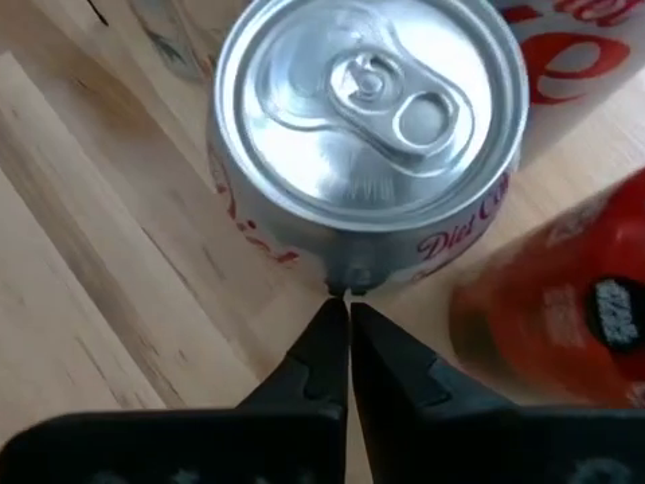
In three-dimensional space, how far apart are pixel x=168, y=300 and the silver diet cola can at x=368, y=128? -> 178 mm
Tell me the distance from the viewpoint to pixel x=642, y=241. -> 82 mm
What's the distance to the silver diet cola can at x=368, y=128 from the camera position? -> 91 mm
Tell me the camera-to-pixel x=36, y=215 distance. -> 243 mm
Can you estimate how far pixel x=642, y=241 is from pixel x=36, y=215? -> 276 mm
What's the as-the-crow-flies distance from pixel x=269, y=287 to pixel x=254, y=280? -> 9 mm
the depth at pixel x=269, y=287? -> 235 mm
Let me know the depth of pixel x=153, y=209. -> 244 mm
